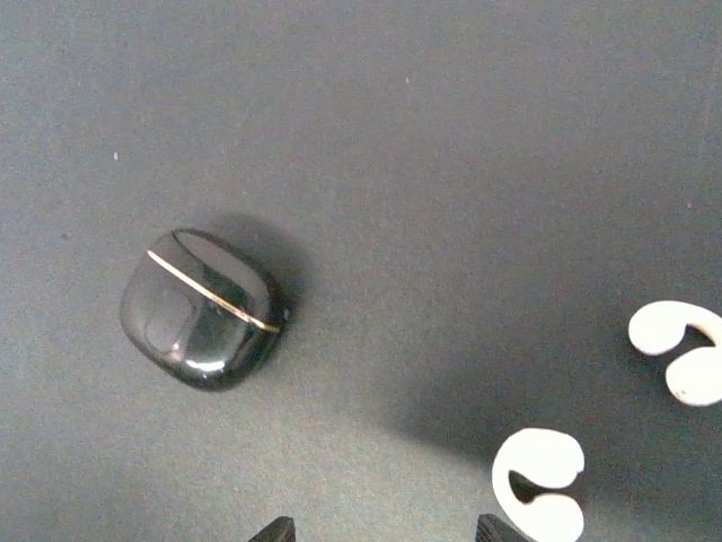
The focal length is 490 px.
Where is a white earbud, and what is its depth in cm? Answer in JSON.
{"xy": [707, 372], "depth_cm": 12.1}
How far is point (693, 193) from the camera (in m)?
0.14
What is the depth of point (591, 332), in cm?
13.8
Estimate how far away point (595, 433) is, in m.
0.13
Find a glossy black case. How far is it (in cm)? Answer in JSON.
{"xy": [193, 333], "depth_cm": 14.7}
